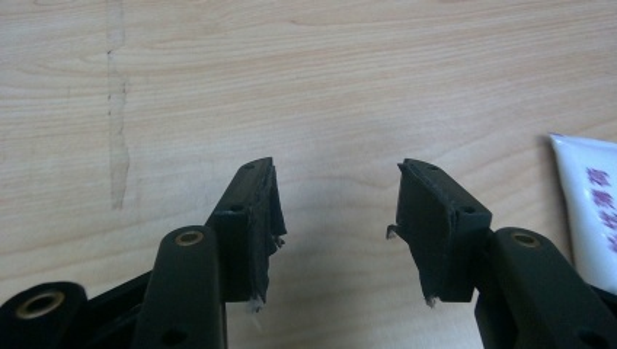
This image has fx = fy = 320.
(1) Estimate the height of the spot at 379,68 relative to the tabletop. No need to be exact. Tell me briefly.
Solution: Its height is 0 inches.
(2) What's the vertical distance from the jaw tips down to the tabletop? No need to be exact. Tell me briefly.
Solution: I'd estimate 1 inch.
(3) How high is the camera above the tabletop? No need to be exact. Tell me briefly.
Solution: The camera is at 5 inches.
